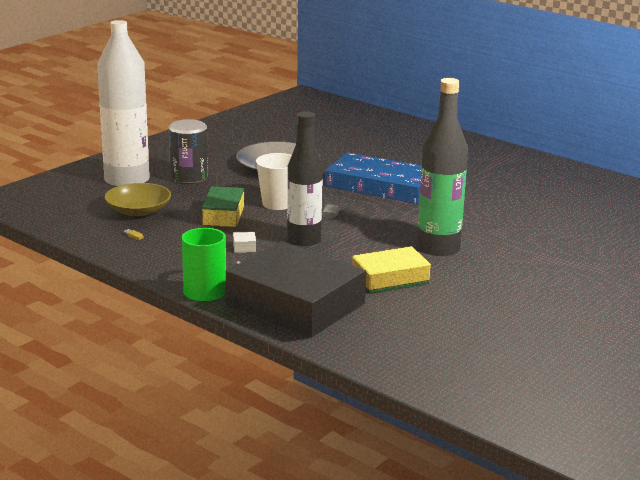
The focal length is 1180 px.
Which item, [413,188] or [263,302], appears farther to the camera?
[413,188]

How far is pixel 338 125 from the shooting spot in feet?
8.62

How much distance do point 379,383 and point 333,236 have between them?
491 mm

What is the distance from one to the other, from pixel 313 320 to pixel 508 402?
319mm

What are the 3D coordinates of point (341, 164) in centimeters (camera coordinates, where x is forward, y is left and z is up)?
(231.5, -4.2, 14.8)

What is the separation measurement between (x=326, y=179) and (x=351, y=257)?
31.6cm

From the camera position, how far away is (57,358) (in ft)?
10.92

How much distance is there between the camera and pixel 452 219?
6.573 feet

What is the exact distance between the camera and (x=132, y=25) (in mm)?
6602

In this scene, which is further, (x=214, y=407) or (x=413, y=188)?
(x=214, y=407)

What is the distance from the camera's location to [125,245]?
204.2 cm

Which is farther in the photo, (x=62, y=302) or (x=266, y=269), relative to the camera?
(x=62, y=302)

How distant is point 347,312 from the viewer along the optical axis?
6.002 ft

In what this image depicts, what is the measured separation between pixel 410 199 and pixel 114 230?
0.56 meters

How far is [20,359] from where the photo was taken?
3321mm

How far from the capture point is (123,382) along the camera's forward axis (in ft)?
10.57

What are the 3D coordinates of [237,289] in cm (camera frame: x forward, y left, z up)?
(182.7, 12.8, -7.7)
